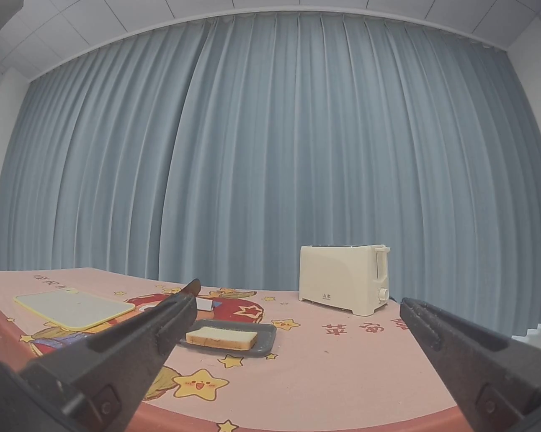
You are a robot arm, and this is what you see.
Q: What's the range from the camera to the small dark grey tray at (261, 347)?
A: 30.7 cm.
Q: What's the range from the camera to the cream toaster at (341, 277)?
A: 49.1 cm.
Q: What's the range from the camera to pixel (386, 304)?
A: 49.3 cm.
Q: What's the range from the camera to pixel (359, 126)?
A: 119.5 cm.
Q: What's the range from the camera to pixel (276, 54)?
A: 134.6 cm.
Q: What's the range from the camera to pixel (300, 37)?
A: 133.5 cm.
